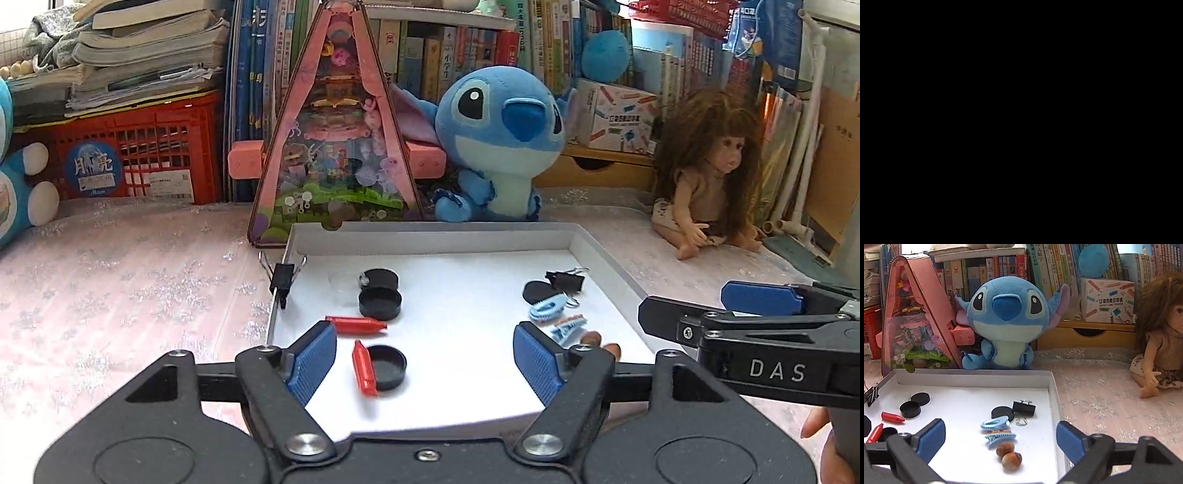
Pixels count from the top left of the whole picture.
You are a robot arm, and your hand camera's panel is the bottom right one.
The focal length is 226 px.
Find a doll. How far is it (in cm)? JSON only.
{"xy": [1171, 344], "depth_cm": 35.1}
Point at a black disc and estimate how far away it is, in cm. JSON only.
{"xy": [1002, 413], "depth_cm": 32.4}
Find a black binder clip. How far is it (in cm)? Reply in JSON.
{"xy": [1023, 408], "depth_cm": 32.2}
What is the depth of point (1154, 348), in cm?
37.1
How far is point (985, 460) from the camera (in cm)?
25.3
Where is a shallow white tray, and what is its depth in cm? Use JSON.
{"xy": [1054, 387], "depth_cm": 34.2}
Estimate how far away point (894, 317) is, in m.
0.394
